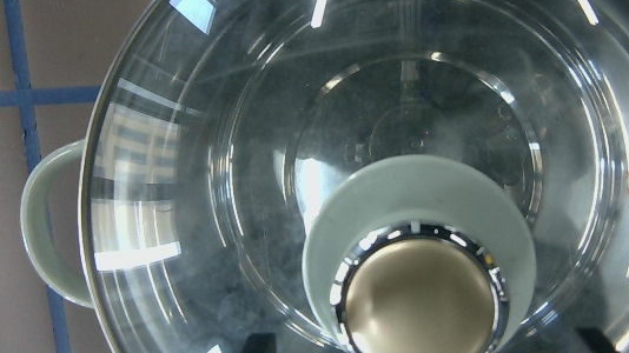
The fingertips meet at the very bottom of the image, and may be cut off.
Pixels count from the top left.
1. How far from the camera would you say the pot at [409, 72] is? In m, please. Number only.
0.279
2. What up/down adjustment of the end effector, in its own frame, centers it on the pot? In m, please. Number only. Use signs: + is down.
-0.085
